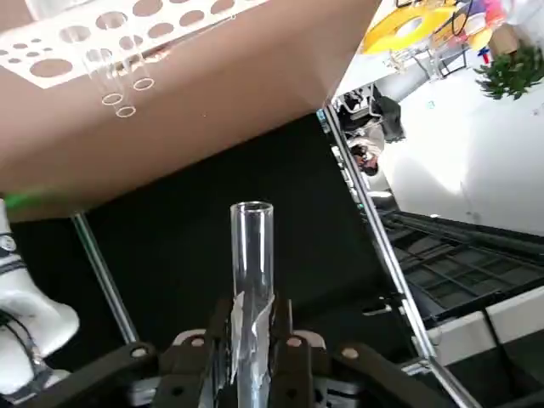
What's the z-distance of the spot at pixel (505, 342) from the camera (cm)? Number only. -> 311.3
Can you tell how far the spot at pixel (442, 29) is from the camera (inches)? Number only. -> 35.4
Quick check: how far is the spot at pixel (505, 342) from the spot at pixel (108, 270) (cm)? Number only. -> 352.5
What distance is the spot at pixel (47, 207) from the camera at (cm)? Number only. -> 108.9
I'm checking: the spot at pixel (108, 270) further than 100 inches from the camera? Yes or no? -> No
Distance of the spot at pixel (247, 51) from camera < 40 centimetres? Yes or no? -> No
